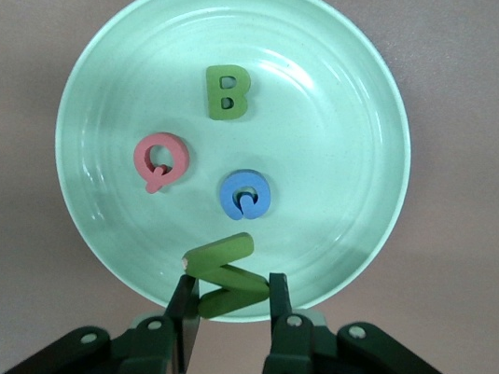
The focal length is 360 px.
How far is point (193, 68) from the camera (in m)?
0.21
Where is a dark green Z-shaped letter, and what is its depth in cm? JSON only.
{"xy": [227, 273], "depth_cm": 15.1}
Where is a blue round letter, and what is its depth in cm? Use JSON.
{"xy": [244, 194], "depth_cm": 22.2}
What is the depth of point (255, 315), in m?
0.22
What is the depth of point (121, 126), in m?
0.22
